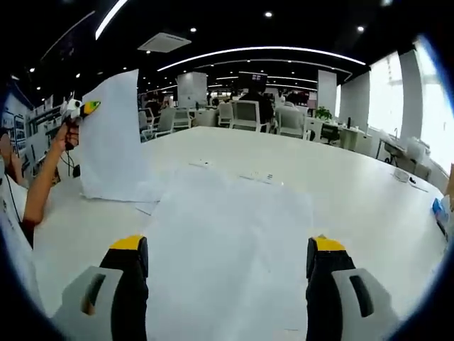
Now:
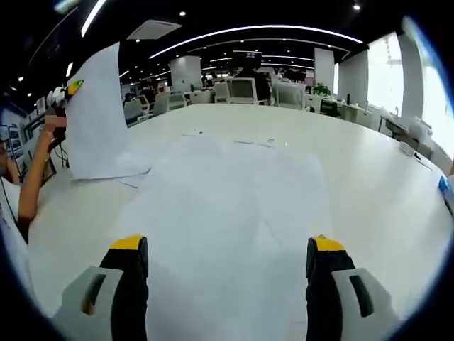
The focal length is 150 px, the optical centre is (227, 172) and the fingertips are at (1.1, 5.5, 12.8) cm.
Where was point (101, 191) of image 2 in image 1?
[112, 211]
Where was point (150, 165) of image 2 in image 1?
[160, 194]
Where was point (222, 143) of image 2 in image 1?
[226, 177]
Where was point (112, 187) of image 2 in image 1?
[124, 211]
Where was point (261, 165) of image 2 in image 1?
[260, 202]
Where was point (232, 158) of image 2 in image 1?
[235, 194]
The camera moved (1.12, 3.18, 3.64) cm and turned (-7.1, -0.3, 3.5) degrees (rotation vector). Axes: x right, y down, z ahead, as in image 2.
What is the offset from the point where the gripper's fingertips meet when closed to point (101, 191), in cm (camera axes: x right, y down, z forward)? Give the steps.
In image 1: (112, 211)
Lens distortion: too large to triangulate
Depth ≈ 20.9 cm
Right of the camera ≈ -24.1 cm
Down from the camera ≈ 3.6 cm
Offset = (right, down, depth) - fingertips = (-24.1, 3.6, 20.9) - (1.1, 5.5, 12.8) = (-25.2, -1.9, 8.1) cm
Between the fingers? no
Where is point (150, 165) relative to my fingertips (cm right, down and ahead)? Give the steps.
In image 1: (160, 194)
Lens distortion: too large to triangulate
Depth ≈ 27.4 cm
Right of the camera ≈ -15.5 cm
Down from the camera ≈ -1.4 cm
Offset = (right, down, depth) - fingertips = (-15.5, -1.4, 27.4) - (1.1, 5.5, 12.8) = (-16.6, -6.9, 14.6) cm
Between the fingers? no
